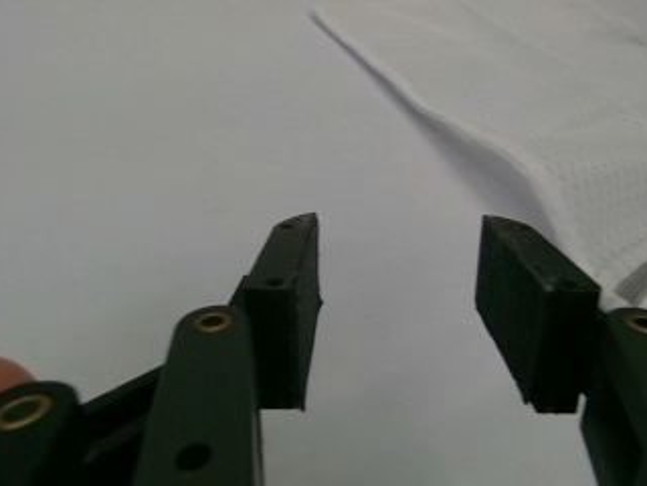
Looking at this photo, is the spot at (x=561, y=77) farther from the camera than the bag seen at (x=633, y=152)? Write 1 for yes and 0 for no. 1
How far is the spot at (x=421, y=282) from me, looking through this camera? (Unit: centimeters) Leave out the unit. 18.2
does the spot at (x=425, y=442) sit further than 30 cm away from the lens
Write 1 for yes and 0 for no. 0
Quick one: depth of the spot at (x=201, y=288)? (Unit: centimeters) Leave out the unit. 17.5
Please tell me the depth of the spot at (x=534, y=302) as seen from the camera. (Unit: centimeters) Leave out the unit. 7.7
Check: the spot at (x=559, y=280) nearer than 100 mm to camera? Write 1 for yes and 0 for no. 1
